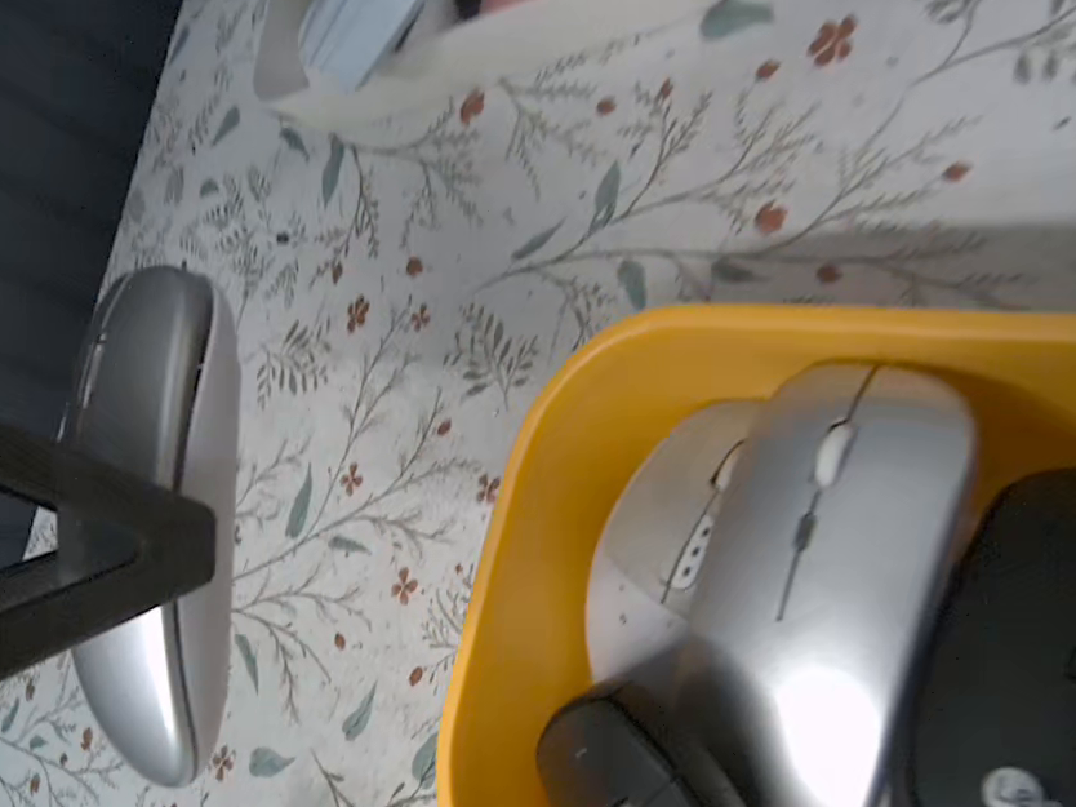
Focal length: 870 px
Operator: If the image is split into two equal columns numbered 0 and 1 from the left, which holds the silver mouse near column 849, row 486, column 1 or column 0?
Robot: column 1
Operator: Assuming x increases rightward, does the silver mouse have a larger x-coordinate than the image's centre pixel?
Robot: yes
